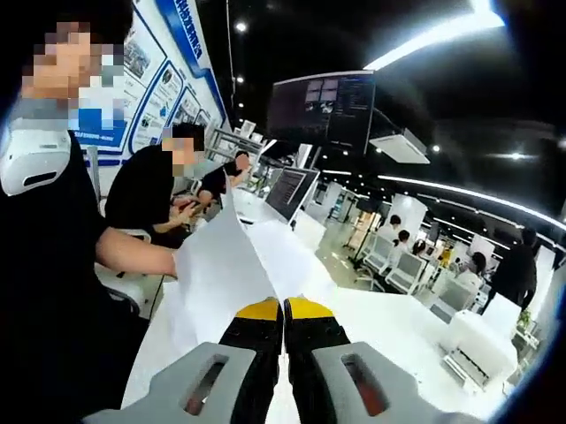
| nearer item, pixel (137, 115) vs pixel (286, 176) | pixel (286, 176) |
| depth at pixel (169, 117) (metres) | 1.85 |
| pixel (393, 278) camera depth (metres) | 2.22 |
